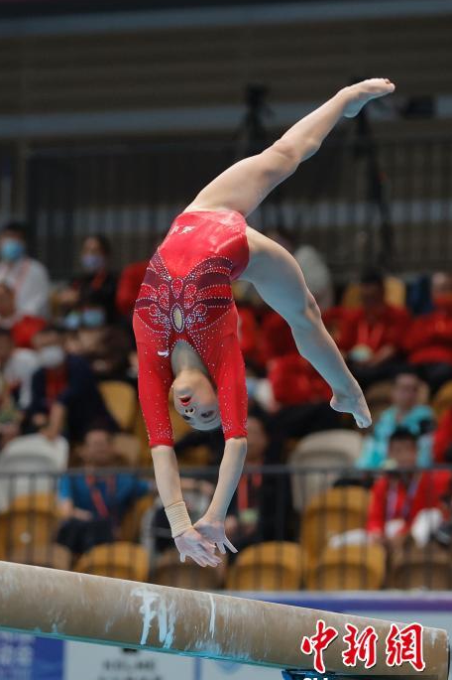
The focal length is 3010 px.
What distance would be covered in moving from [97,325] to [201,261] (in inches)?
427

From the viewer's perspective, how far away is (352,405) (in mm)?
10383

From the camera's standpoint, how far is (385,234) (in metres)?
21.3

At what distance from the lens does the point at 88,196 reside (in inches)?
920

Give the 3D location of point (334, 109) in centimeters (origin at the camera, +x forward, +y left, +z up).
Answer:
(1035, -37, 79)

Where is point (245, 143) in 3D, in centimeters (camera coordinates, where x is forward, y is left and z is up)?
(2119, -14, 138)

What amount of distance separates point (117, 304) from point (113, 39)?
4760 mm

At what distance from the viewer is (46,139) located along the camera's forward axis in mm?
24967

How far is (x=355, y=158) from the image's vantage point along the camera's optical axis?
68.8 ft

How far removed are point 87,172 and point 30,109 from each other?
229 centimetres

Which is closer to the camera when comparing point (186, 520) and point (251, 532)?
point (186, 520)

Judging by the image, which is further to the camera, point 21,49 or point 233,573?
point 21,49

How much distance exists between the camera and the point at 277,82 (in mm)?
24264

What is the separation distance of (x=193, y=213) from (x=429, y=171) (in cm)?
1212

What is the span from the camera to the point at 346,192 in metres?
22.9

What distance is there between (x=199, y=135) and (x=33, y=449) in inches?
280

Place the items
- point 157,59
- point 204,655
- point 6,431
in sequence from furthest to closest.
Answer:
point 157,59, point 6,431, point 204,655

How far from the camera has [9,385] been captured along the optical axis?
63.9 feet

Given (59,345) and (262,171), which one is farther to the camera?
(59,345)

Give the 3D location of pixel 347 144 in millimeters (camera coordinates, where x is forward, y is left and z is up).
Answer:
(20280, -818, 1316)

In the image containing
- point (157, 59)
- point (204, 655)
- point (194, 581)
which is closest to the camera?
point (204, 655)

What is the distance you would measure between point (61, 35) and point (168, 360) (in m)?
15.7

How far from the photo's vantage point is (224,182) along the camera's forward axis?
396 inches
